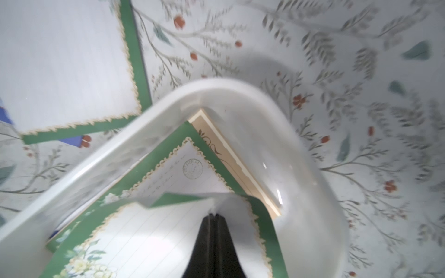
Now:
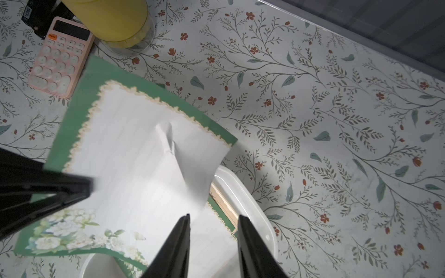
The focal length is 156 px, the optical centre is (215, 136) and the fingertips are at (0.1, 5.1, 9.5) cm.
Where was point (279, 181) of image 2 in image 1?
[330, 129]
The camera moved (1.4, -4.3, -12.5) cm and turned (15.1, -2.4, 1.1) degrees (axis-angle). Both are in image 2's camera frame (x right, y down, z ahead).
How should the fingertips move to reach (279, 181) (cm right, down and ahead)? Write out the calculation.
In image 1: (330, 129)
Lens distortion: small
Corrected for the turn = (330, 129) rotated by (-15.1, 2.4, -1.1) degrees = (343, 169)
Shift in x = 343 - 279 = 64 px
Pixels from centre = 343 - 215 = 128 px
Depth = (focal length * move right - pixels from centre * move ahead) / shift = (156 * 1.4 - 128 * (-12.5)) / 64 = (218.4 - (-1600)) / 64 = 1818.4 / 64 = 28.4 cm
Right of the camera ~ 11.6 cm
Down from the camera ~ 7.7 cm
Offset = (right, down, depth) - fingertips = (11.6, 7.7, 28.4) - (0.1, 5.1, 9.5) = (11.5, 2.6, 18.9) cm
Between the fingers? no
